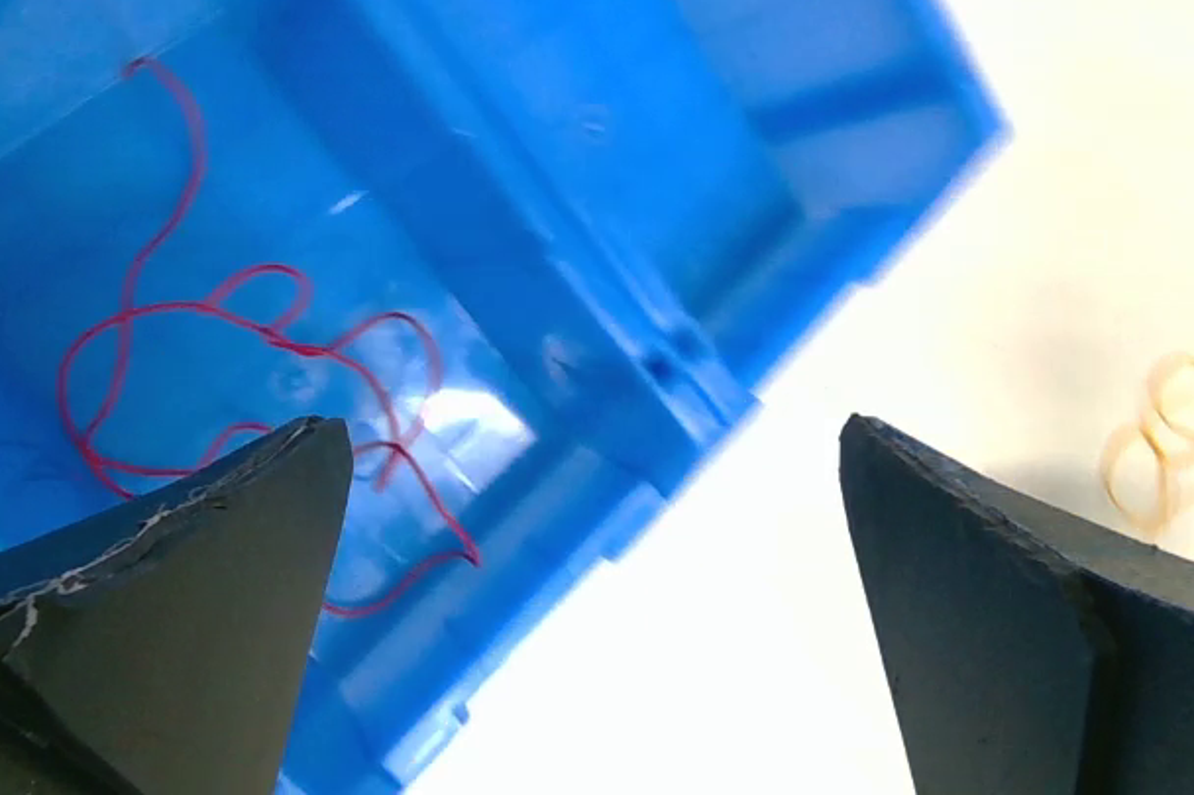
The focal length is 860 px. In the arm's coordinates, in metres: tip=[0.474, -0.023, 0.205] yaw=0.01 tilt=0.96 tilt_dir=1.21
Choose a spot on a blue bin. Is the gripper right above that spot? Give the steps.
Blue bin: at (580, 79)
Spot straight below the gripper: (374, 379)
Error right in the image: about 0.078 m
Error up in the image: about 0.115 m
Image right, in the arm's axes = (cos(yaw), sin(yaw)) = (cos(0.01), sin(0.01)) = (1.000, 0.010)
Image up, in the arm's axes = (-sin(yaw), cos(yaw)) = (-0.010, 1.000)
Move = error right * image right + error up * image up = 0.078 * (1.000, 0.010) + 0.115 * (-0.010, 1.000) = (0.077, 0.116) m
New position = tip + move = (0.474, -0.023) + (0.077, 0.116) = (0.551, 0.093) m
Length of the move = sqrt(0.077^2 + 0.116^2) = 0.139 m
Lined up (within 0.02 m)? 0.139 >= 0.02, so no
